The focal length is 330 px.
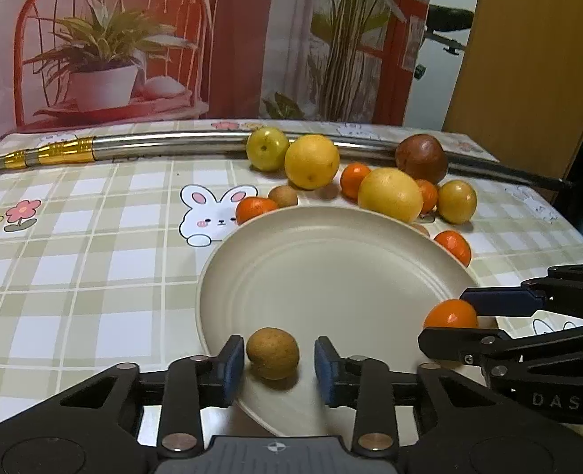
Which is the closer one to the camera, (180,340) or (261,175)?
(180,340)

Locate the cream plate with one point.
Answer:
[329,266]

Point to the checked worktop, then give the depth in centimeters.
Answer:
(61, 253), 22.1 centimeters

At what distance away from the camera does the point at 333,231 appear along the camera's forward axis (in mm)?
266

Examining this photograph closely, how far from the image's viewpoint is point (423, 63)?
0.931 metres

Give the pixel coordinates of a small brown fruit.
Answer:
(273,353)

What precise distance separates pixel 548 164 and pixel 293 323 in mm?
685

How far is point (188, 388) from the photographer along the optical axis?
0.255 feet

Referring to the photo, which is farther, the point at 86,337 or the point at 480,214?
the point at 480,214

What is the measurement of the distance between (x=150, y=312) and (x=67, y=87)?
585 mm

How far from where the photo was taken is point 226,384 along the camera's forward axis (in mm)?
98

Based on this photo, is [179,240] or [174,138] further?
[174,138]

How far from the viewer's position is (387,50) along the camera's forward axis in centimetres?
68.1

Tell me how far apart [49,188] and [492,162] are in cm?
61.2

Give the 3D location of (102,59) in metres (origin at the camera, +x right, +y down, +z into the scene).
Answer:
(-0.357, -0.353, 0.501)

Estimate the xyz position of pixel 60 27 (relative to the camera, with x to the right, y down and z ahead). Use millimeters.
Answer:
(-423, -408, 420)

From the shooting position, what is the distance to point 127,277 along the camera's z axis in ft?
0.704

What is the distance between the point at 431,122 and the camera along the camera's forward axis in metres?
1.118

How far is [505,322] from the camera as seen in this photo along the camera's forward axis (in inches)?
9.09

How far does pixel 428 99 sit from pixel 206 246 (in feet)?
3.528
